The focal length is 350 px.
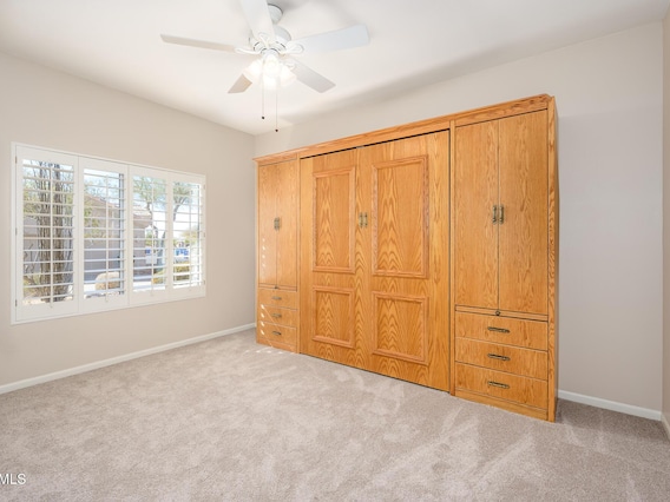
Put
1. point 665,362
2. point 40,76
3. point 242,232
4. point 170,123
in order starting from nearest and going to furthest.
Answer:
point 665,362 → point 40,76 → point 170,123 → point 242,232

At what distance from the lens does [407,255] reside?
3053mm

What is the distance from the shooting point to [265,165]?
4082 mm

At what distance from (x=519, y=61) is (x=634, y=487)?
9.82ft

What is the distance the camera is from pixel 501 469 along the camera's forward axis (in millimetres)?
1914

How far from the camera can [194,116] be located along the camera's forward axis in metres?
4.16

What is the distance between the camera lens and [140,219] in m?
3.63

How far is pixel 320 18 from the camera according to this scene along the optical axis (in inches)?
93.9

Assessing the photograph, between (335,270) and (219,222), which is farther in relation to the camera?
(219,222)

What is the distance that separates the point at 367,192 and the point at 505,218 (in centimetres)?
119

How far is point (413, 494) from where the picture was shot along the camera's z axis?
171 centimetres

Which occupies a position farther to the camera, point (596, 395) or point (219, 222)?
point (219, 222)

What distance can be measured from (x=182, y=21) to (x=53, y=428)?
9.31ft

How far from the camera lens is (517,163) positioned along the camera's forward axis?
2.54 m

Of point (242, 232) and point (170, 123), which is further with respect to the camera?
point (242, 232)

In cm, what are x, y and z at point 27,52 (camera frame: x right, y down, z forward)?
(-247, -160, 272)

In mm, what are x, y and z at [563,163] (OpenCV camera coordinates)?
(1749, -676, 2799)

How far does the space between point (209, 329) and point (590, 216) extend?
13.2ft

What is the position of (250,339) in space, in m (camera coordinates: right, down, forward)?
(-1.05, 1.10, 4.31)

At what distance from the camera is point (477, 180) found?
2699mm

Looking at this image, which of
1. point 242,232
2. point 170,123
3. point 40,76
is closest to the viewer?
point 40,76

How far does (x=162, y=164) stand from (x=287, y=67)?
2.08 m

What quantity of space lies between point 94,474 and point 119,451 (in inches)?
8.0
